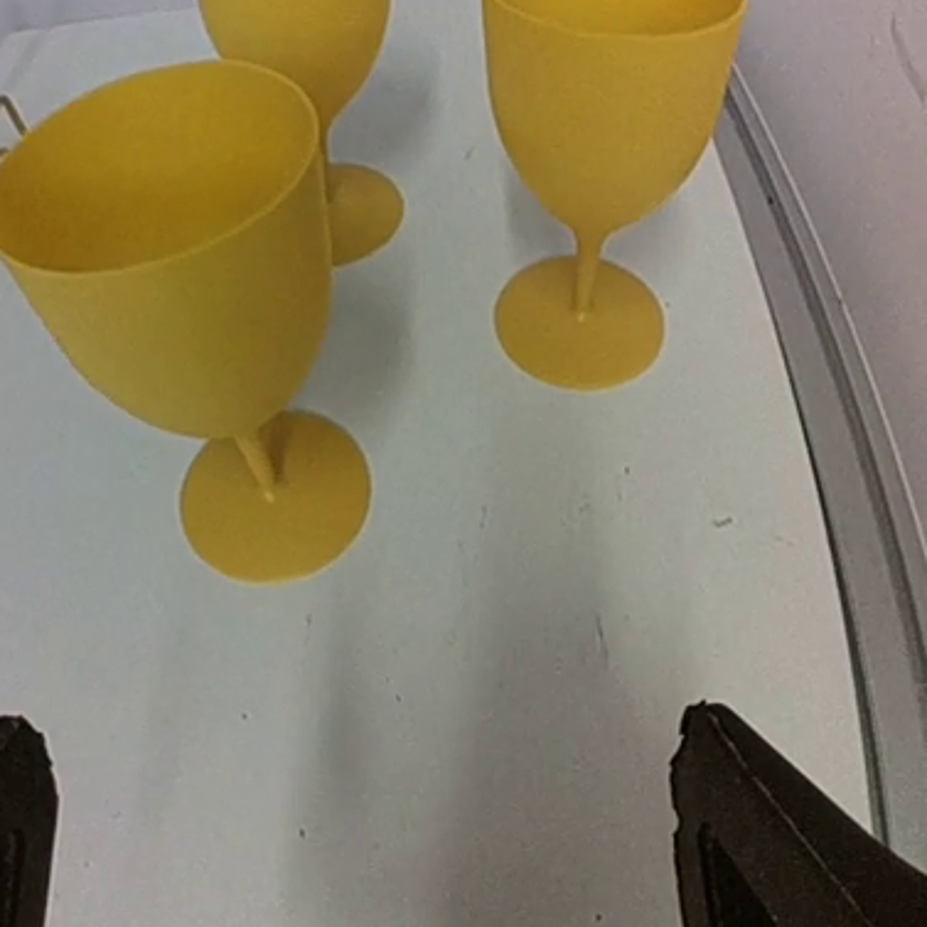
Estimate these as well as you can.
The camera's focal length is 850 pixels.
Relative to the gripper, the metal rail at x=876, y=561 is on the right.
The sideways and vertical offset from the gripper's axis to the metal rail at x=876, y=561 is 20.6 cm right and 11.9 cm down.
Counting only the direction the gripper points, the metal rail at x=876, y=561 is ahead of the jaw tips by 15.6 cm.
